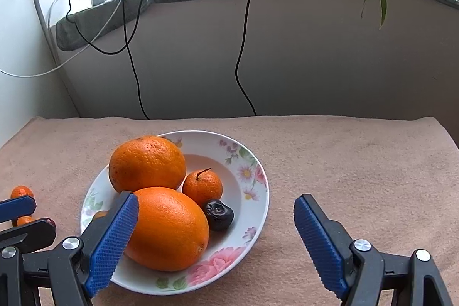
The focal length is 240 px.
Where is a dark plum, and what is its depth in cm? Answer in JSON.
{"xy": [220, 214], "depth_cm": 18.2}
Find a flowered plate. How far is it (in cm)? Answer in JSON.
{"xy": [257, 198], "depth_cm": 18.9}
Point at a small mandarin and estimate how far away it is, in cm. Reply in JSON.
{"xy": [202, 187], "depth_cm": 20.1}
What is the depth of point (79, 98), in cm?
58.0
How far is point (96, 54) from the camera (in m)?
0.472
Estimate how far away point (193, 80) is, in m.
0.459
